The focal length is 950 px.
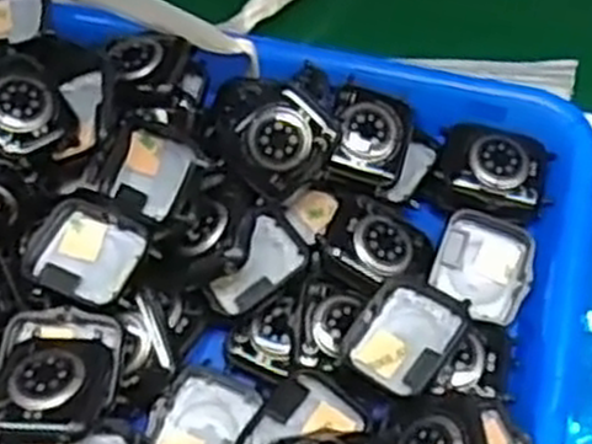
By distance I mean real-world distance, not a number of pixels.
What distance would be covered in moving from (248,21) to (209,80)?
4.3 cm

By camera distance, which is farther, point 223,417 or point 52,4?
point 52,4

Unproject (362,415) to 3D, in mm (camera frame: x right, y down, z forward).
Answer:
(24, 69, 347)

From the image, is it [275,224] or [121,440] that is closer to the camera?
[121,440]

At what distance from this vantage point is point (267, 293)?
37.4cm

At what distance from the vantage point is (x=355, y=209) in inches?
14.91

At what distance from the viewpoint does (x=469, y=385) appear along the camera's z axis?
34.5cm

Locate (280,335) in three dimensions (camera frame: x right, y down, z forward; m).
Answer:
(-0.006, 0.043, 0.370)

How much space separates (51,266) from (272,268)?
0.084 metres

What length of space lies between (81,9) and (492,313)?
0.225 m

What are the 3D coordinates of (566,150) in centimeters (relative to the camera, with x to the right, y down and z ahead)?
(11.1, -2.9, 38.3)

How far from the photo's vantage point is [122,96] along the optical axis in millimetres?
388

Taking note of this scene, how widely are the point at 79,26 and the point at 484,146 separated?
0.188 meters

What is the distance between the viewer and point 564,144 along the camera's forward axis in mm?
385

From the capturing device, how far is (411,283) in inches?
14.19

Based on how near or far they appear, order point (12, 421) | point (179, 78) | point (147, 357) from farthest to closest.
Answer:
point (179, 78) → point (147, 357) → point (12, 421)

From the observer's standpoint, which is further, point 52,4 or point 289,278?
point 52,4

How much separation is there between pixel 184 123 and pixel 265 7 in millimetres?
77

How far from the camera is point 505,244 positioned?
0.382 metres

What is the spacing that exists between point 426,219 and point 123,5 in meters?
0.166

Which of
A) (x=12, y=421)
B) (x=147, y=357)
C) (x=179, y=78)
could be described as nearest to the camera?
(x=12, y=421)

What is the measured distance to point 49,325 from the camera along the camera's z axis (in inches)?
14.13

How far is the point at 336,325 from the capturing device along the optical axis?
0.360 m
